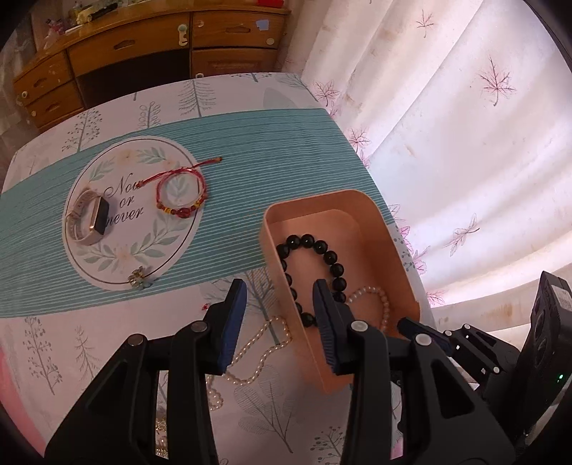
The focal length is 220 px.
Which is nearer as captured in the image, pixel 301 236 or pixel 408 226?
pixel 301 236

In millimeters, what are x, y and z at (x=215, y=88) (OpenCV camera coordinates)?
(-114, -240, 321)

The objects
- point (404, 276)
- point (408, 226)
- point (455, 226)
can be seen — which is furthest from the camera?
point (408, 226)

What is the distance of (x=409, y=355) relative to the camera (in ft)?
0.20

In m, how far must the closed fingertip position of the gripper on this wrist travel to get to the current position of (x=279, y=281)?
0.06

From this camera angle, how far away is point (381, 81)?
1.163ft

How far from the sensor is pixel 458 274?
0.27m

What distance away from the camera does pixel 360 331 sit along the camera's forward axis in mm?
74

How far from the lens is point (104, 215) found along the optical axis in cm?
19.4

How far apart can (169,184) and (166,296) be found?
0.422 feet

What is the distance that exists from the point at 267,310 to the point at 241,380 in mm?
79

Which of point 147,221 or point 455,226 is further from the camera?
point 455,226

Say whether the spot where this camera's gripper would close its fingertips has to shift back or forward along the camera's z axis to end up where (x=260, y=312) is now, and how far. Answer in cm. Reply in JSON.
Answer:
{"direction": "forward", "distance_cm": 7.4}

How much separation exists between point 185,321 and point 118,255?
0.10 metres

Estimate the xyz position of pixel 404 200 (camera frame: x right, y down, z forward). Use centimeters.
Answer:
(24.4, -4.8, 38.3)

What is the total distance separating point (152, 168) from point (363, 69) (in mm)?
444

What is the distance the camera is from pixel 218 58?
25.34 inches

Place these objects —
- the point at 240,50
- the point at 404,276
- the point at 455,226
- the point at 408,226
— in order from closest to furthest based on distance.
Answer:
the point at 404,276 < the point at 455,226 < the point at 408,226 < the point at 240,50

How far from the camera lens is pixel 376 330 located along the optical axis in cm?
7.3

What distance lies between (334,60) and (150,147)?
0.52 meters

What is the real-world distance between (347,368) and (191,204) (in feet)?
0.69

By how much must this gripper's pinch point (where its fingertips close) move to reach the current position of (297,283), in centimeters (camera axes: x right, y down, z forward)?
(1.8, 2.5, 8.9)

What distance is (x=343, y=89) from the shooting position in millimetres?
452

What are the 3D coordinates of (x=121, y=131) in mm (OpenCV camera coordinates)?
(-241, -141, 247)

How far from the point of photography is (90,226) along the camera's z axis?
170 millimetres

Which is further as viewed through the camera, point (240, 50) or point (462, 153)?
point (240, 50)

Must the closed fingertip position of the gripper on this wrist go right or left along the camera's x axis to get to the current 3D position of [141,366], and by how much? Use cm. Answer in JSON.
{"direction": "left", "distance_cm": 4.7}
